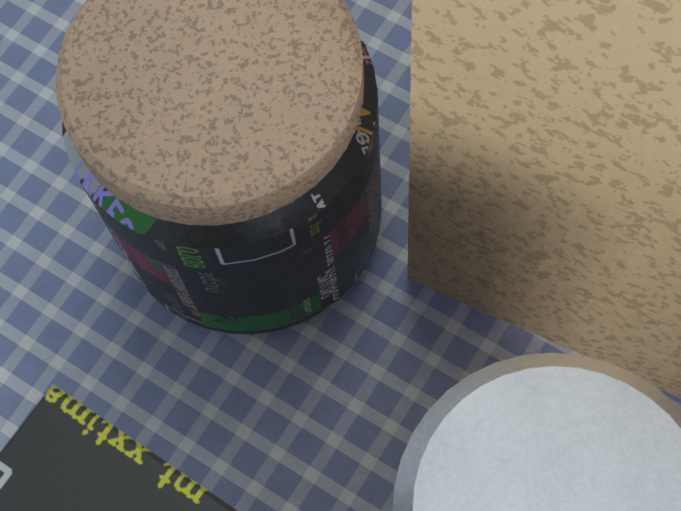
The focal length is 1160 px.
(1) Kindly provide the distance between the jar at 228,151 and the point at 195,222. I need it in m. Tell me briefly.
Solution: Somewhere around 0.020 m.
(2) Which is closer to where the photo was taken from, the point at 386,494 or the jar at 228,151? Tell me briefly.
Solution: The jar at 228,151, it seems.
(3) Between the point at 53,34 and the point at 562,123, what's the distance in m? Tell me briefly.
Solution: Around 0.232 m.
(4) I'd like the distance from the camera to the point at 482,235. I need it in m. Tell me briefly.
Solution: Approximately 0.313 m.
